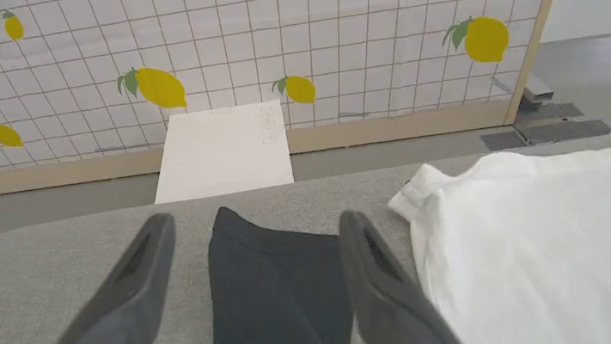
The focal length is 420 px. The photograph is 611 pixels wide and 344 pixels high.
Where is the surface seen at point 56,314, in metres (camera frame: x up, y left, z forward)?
(-0.094, 0.164, 0.253)

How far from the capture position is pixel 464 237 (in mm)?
280

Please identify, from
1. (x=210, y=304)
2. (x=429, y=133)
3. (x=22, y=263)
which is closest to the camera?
(x=210, y=304)

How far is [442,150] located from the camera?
3.006 ft

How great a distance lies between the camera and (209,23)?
714 millimetres

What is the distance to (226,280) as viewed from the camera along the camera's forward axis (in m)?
0.255

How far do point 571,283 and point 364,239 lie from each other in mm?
207

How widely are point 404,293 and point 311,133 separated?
82.5 cm

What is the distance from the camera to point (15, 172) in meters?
0.844

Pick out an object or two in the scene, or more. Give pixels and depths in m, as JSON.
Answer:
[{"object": "lemon-patterned partition", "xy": [210, 12], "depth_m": 0.700}, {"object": "white box", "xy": [226, 150], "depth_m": 0.734}]

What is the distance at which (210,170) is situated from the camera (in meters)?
0.695

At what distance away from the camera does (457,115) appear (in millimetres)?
929

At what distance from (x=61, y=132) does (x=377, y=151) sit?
661 mm

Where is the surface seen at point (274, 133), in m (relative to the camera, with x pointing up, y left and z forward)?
(0.069, 0.056, 0.757)

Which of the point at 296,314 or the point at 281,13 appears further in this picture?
the point at 281,13

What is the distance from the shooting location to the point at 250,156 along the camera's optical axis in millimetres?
714

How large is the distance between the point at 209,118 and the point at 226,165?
0.149 metres

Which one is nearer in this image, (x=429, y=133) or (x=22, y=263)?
(x=22, y=263)
